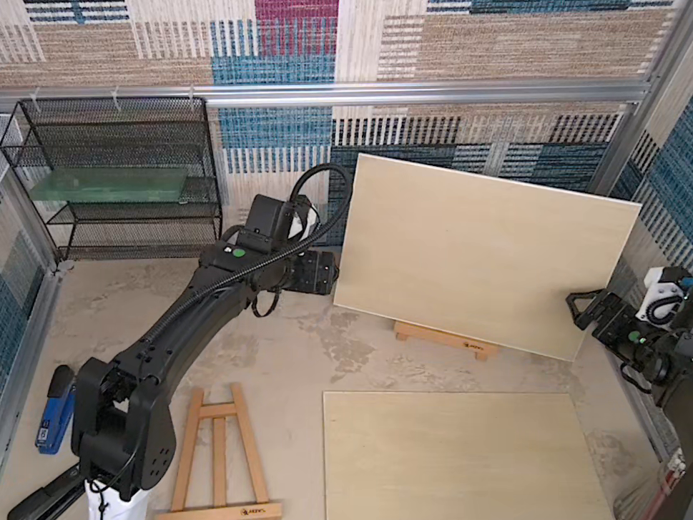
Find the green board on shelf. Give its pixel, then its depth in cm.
(63, 183), 100.3 cm
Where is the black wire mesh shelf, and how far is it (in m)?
(101, 174), 1.084 m
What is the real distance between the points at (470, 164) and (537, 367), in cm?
42.7
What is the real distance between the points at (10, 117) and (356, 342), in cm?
73.4
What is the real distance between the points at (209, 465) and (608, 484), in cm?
65.5
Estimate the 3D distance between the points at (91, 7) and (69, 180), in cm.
30.2
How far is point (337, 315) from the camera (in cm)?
112.2
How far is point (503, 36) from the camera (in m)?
0.903
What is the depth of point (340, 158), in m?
1.098
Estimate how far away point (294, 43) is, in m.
0.908
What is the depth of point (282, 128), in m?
1.041
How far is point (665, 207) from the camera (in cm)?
95.9
